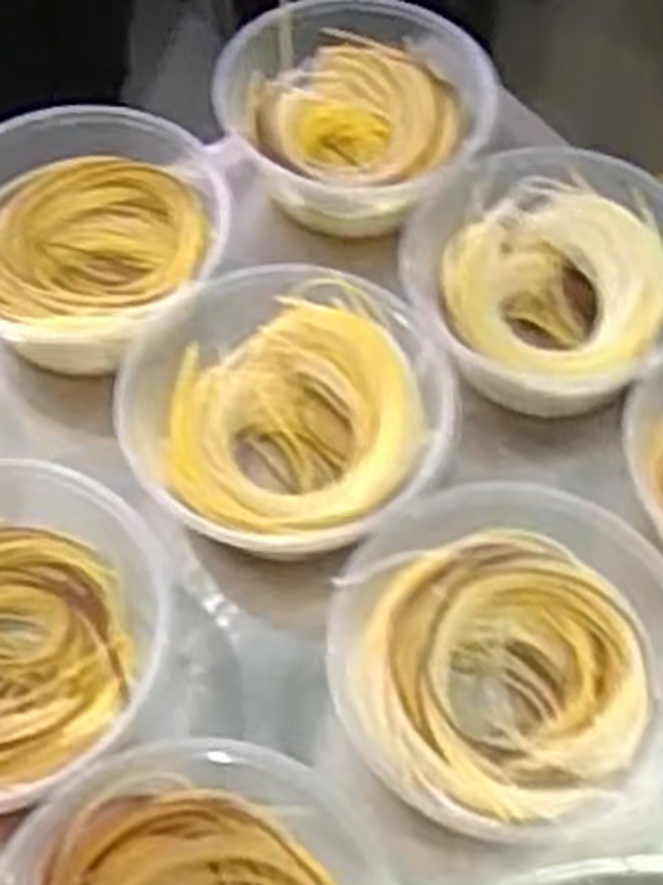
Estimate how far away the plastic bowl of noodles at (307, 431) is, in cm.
70.1
